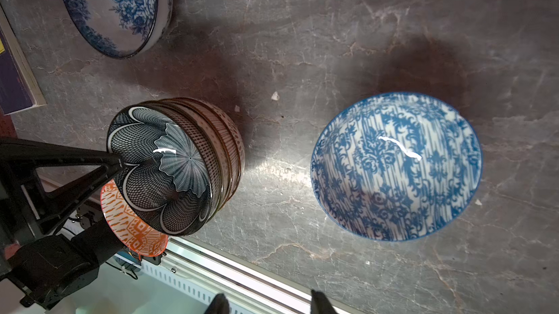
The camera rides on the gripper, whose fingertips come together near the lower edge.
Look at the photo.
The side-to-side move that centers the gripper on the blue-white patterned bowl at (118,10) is 0.165 m to the left.
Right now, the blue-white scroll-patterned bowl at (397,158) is 0.185 m from the gripper tips.
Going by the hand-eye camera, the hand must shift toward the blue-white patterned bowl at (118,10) up.
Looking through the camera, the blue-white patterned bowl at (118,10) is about 0.249 m away.
